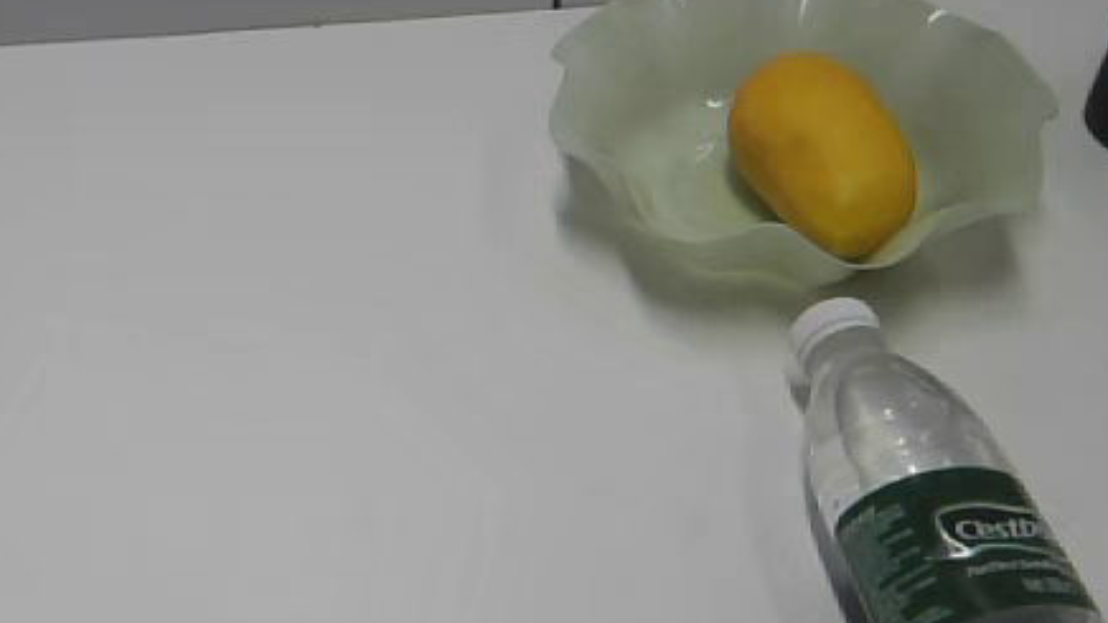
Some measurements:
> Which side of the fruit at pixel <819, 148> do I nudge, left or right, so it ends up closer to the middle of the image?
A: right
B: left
A
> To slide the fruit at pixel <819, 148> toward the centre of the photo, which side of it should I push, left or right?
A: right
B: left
A
